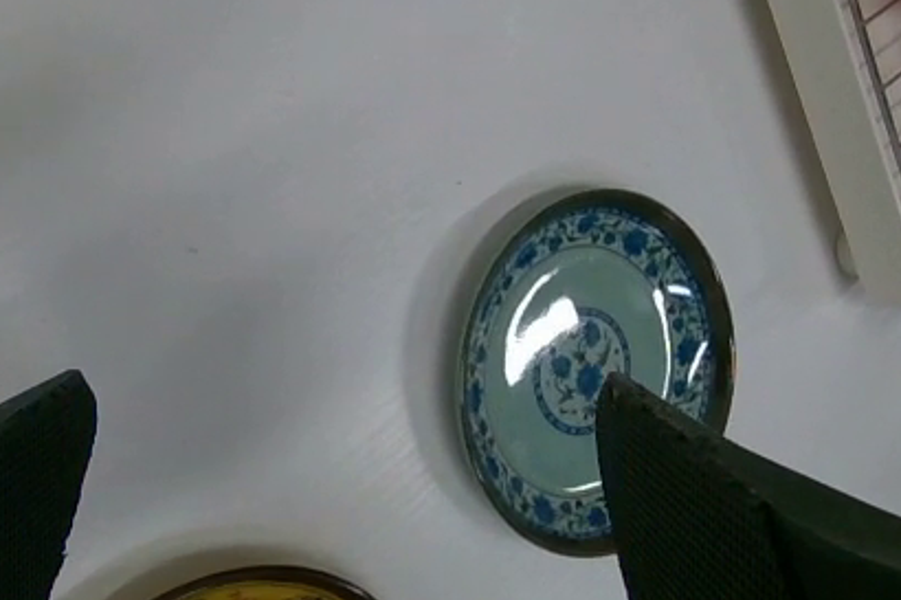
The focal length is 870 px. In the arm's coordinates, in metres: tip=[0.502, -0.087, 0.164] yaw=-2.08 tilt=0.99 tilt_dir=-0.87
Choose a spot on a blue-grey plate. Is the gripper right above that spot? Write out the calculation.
Blue-grey plate: pixel (583, 359)
Where the gripper would land: (145, 348)
Offset right in the image ≈ 0.182 m
Offset up in the image ≈ -0.008 m
Image right, in the arm's axes = (cos(yaw), sin(yaw)) = (cos(-2.08), sin(-2.08)) = (-0.487, -0.873)
Image up, in the arm's axes = (-sin(yaw), cos(yaw)) = (0.873, -0.487)
Move = offset right * image right + offset up * image up = 0.182 * (-0.487, -0.873) + (-0.008) * (0.873, -0.487) = (-0.096, -0.155) m
New position = tip + move = (0.502, -0.087) + (-0.096, -0.155) = (0.406, -0.242) m
Length of the move = sqrt((-0.096)^2 + (-0.155)^2) = 0.182 m
Lined up (within 0.02 m)? 0.182 >= 0.02, so no
